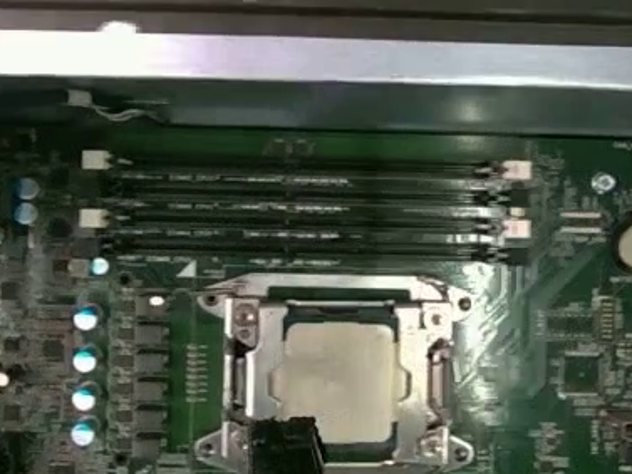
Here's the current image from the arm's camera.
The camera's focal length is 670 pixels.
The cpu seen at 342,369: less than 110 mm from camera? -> no
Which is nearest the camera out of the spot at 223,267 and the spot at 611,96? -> the spot at 611,96
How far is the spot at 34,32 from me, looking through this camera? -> ~92 mm
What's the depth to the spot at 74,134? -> ~236 mm
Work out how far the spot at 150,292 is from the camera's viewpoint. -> ~240 mm
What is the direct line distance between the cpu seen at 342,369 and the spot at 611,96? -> ~157 mm
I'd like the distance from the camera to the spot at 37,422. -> ~240 mm
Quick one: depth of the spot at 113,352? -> ~241 mm
